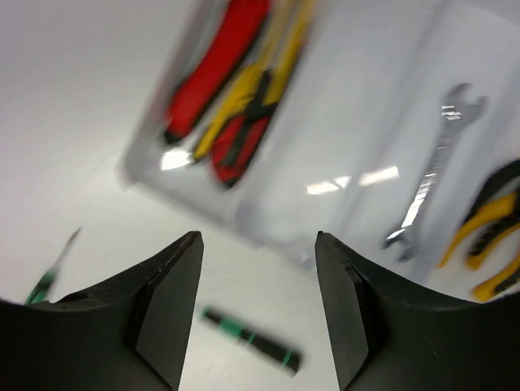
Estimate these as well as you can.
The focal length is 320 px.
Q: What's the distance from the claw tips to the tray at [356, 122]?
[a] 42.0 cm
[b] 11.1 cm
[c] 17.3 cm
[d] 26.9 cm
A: [c]
